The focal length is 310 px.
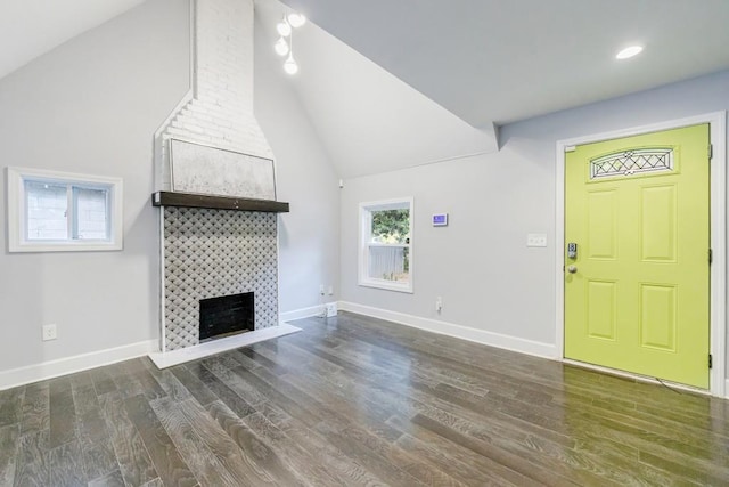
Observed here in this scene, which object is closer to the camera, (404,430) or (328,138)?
(404,430)

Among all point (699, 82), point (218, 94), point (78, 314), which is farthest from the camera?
point (218, 94)

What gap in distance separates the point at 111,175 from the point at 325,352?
285 centimetres

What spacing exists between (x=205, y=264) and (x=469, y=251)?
3200 millimetres

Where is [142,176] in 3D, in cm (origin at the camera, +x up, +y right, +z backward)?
(72, -237, -327)

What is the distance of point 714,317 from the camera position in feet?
8.01

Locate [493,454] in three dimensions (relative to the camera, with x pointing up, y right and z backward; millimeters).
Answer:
(-1238, 760, -1798)

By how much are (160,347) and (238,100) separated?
10.1 ft

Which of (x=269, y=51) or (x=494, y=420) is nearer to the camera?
(x=494, y=420)

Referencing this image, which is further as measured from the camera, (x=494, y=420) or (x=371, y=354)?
(x=371, y=354)

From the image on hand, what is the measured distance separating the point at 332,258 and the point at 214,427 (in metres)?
3.39

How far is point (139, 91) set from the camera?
10.6 feet

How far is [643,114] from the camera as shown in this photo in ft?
8.89

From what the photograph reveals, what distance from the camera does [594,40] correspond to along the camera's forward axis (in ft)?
6.40

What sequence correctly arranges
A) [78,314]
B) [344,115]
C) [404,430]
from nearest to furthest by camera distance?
[404,430] → [78,314] → [344,115]

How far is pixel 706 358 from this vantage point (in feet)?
8.11

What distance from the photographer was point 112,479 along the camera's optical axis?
1607 mm

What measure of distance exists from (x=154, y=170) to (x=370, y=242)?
3.11m

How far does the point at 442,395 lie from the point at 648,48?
9.40 feet

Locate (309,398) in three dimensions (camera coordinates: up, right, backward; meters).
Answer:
(-1.23, -0.44, -2.43)

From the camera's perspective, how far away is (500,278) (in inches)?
140

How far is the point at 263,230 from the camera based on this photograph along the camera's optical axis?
4.20 metres

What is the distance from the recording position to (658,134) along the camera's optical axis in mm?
2648
